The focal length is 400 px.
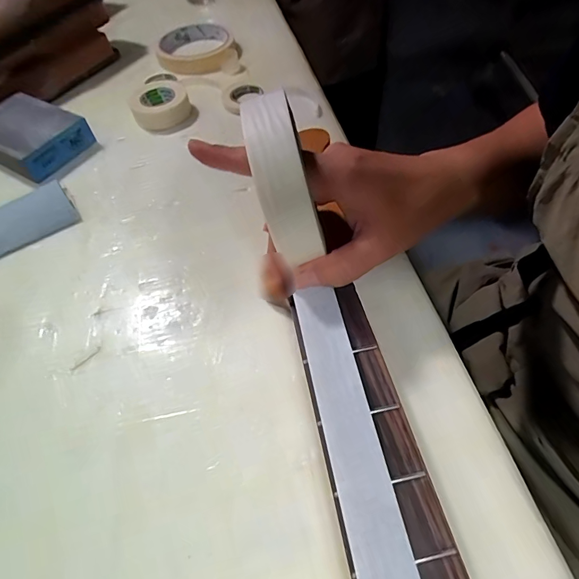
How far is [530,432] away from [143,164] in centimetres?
43.2

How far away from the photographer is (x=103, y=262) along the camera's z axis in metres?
0.31

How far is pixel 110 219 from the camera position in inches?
13.07

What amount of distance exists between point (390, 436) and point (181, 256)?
7.53 inches

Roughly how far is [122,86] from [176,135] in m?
0.11

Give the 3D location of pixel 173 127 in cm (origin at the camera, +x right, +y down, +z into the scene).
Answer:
(-11.3, -15.8, 39.1)

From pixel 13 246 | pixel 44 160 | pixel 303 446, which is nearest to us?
pixel 303 446

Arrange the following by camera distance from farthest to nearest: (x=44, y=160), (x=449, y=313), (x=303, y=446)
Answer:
(x=449, y=313), (x=44, y=160), (x=303, y=446)

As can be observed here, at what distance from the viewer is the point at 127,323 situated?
271mm

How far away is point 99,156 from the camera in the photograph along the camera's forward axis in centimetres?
37.6

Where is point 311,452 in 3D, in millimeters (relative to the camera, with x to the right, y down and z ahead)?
(12, 88, 215)

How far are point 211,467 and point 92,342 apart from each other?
0.12m

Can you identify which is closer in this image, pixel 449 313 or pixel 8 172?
pixel 8 172

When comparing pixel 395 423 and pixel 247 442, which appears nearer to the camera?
pixel 395 423

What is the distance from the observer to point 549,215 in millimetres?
236

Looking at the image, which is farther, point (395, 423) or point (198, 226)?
point (198, 226)

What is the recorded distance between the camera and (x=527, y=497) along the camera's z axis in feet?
0.68

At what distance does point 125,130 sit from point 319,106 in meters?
0.19

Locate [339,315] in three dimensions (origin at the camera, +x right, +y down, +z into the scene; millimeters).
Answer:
(28, 15, 224)

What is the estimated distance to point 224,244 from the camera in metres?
0.30

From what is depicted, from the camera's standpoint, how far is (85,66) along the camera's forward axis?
1.453 ft

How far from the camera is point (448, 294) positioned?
48.7 cm

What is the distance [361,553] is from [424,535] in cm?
2.9
